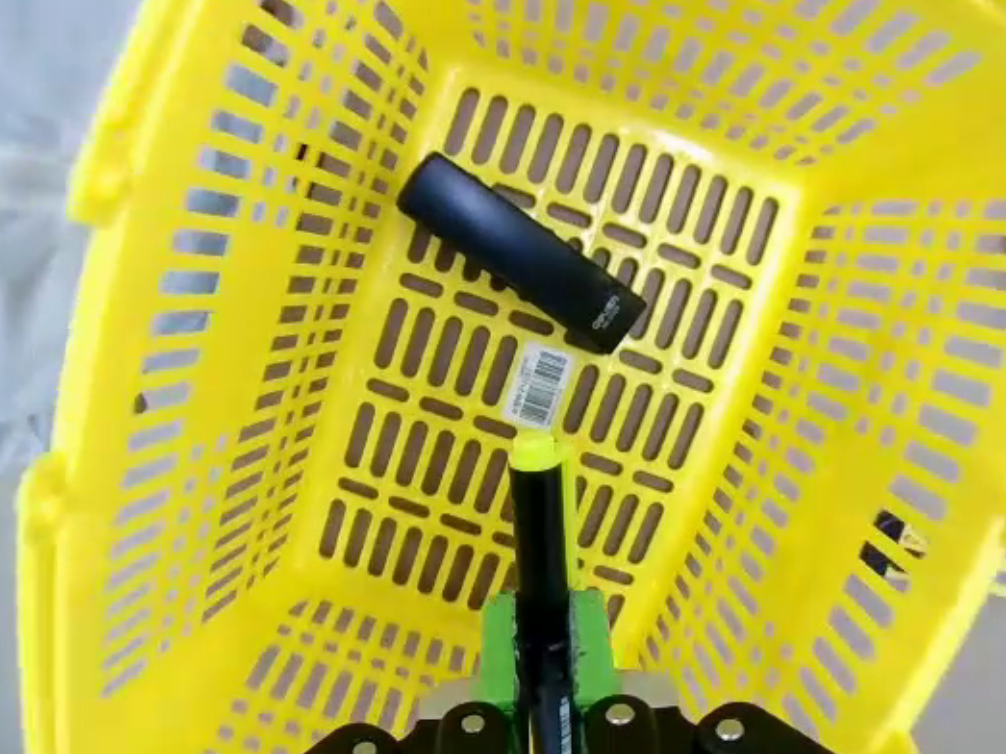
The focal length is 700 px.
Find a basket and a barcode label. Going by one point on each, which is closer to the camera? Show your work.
Basket: pixel (839, 170), depth ≈ 26.2 cm
Barcode label: pixel (545, 368), depth ≈ 32.7 cm
Depths: 26.2 < 32.7
Closer to the camera: basket
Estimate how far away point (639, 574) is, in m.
0.350
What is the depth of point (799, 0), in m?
0.164
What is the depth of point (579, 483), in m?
0.341
